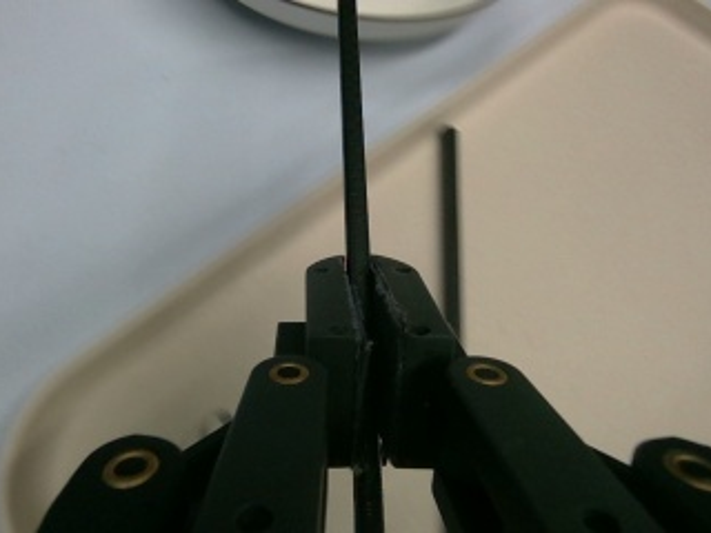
The offset in depth of the surface at (429, 41) relative to the surface at (145, 287) is 8.2 cm.
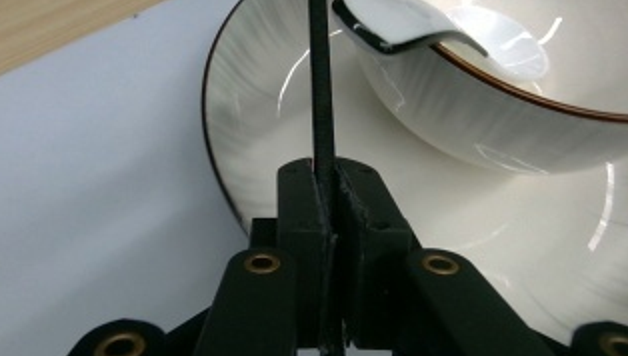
The offset in depth of the surface at (203, 251) relative to the surface at (307, 207) is 6.5 cm.
